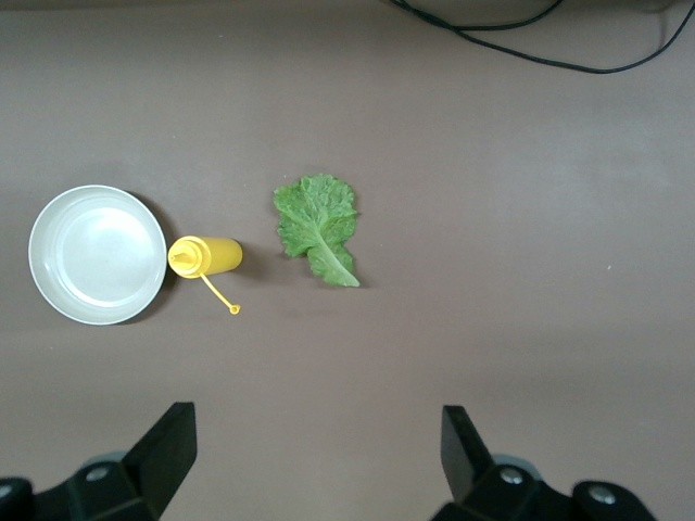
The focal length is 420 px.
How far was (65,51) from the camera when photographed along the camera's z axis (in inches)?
23.54

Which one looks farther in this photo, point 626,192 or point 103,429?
point 103,429

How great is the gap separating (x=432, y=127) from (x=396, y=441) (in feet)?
1.502

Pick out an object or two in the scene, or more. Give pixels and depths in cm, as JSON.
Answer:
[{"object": "lettuce", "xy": [317, 226], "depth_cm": 58.0}]

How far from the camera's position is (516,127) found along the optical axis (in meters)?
0.587

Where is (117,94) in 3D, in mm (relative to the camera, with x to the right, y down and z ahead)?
(-334, -241, 599)

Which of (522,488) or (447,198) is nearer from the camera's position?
(522,488)

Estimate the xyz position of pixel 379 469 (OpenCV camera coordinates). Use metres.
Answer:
(0.044, 0.309, 0.622)

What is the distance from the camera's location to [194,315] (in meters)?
0.616

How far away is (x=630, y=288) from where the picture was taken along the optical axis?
0.596m

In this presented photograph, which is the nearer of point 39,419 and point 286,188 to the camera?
point 286,188

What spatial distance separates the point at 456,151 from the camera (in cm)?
59.2

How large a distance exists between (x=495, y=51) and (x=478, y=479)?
61.2 centimetres

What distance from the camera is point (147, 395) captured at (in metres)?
0.625

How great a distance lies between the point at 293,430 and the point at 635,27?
74.9 cm

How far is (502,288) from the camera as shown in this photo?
60.1cm

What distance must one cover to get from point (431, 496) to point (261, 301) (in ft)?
1.267

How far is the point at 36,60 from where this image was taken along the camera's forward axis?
1.968 ft
